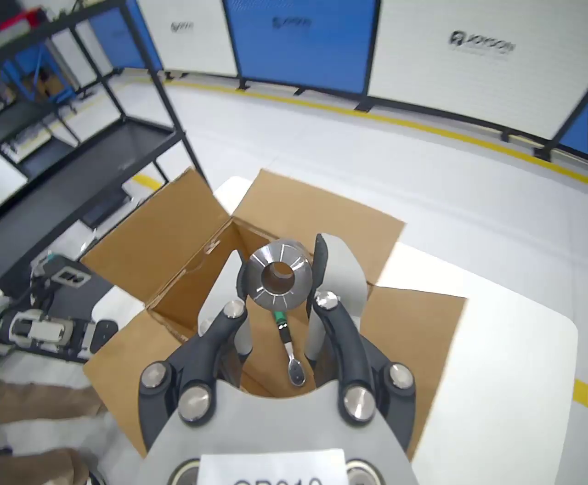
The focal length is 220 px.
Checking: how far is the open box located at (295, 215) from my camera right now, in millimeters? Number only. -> 424
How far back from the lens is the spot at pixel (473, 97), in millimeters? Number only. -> 1598
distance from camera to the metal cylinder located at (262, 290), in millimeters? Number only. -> 118
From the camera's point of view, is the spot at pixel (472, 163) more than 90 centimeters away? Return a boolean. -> true
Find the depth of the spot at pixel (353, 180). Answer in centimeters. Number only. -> 160.4
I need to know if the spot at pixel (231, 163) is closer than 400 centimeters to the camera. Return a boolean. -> true
